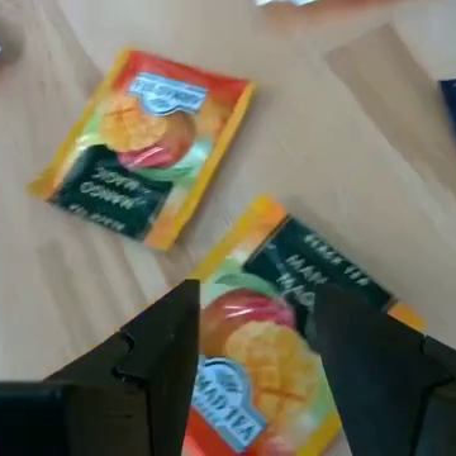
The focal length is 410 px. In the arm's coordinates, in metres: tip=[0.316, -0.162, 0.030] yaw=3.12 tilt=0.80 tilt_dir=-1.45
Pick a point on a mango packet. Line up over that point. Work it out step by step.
Mango packet: at (256, 342)
Going straight down, the gripper lands at: (271, 322)
Error right in the image ≈ -0.005 m
Error up in the image ≈ -0.006 m
Image right, in the arm's axes = (cos(yaw), sin(yaw)) = (cos(3.12), sin(3.12)) = (-1.000, 0.022)
Image up, in the arm's axes = (-sin(yaw), cos(yaw)) = (-0.022, -1.000)
Move = error right × image right + error up × image up = -0.005 × (-1.000, 0.022) + (-0.006) × (-0.022, -1.000) = (0.005, 0.006) m
Target = tip + move = (0.316, -0.162) + (0.005, 0.006) = (0.321, -0.156) m
Distance to move = √(0.005² + 0.006²) = 0.008 m
Already lined up (within 0.02 m)? 0.008 < 0.02, so yes
